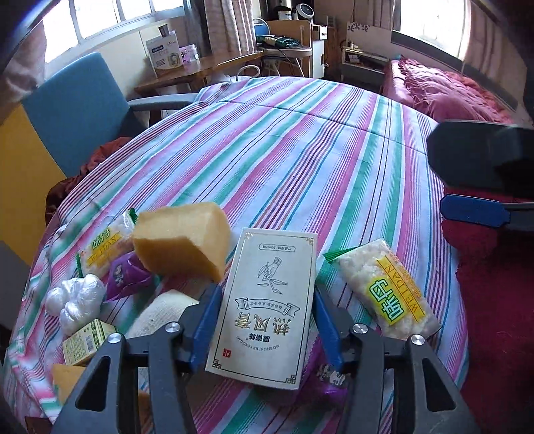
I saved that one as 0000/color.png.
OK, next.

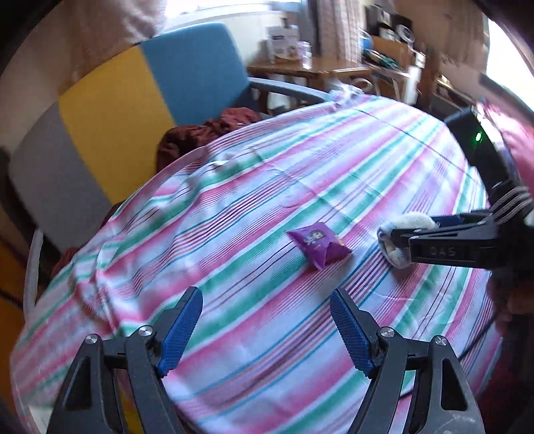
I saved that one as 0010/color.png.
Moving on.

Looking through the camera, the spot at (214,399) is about 14.5 cm away.
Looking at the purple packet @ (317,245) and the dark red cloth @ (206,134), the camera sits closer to the purple packet.
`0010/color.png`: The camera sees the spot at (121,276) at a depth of 24.6 cm.
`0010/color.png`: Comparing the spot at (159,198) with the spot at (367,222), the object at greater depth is the spot at (159,198).
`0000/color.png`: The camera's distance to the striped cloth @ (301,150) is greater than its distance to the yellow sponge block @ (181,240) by 11.9 cm.
